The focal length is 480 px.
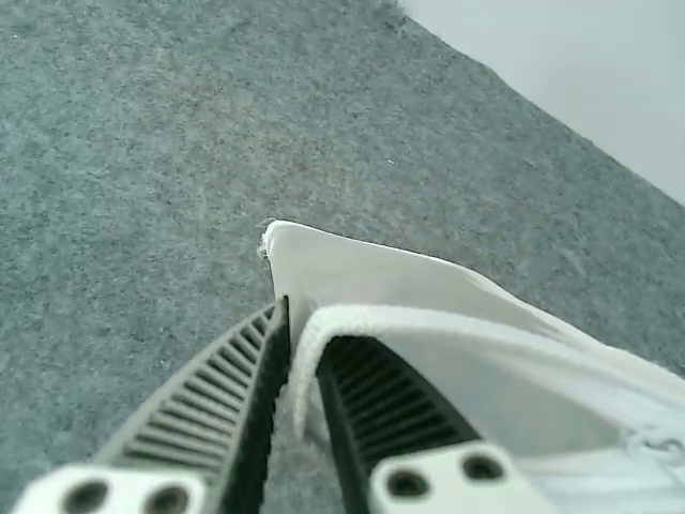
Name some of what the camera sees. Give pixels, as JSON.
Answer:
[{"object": "white pouch", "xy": [451, 322]}]

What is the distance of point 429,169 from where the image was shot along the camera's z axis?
1.168ft

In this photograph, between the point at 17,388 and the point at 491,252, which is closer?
the point at 17,388

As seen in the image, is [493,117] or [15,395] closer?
[15,395]

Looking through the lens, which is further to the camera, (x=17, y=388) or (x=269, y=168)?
(x=269, y=168)

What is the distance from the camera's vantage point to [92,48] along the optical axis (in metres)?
0.32

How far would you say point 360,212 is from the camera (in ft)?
1.06

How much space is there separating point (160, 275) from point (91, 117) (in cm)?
11.4

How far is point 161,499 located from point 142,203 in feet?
0.80

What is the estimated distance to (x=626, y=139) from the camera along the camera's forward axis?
407 millimetres

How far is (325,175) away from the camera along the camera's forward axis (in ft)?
1.08

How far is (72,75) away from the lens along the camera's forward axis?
1.007ft

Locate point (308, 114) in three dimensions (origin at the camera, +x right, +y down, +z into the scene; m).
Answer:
(-0.023, -0.106, 0.347)

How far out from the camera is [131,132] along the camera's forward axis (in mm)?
302

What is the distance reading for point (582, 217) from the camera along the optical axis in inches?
14.86

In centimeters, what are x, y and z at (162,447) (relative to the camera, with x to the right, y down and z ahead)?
(-3.1, 3.2, 8.4)

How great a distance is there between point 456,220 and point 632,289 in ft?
0.47

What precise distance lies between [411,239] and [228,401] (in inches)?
9.65
